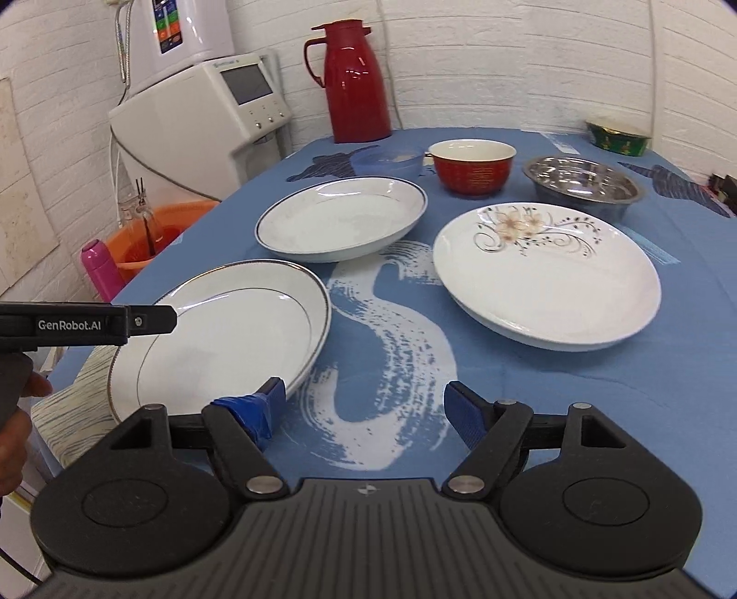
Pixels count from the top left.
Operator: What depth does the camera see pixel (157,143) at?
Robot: 26.8 in
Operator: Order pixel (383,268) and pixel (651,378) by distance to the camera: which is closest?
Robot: pixel (651,378)
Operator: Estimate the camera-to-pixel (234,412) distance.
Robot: 3.6 in
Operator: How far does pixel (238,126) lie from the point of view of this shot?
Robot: 24.8 in
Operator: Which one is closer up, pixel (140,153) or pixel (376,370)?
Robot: pixel (376,370)
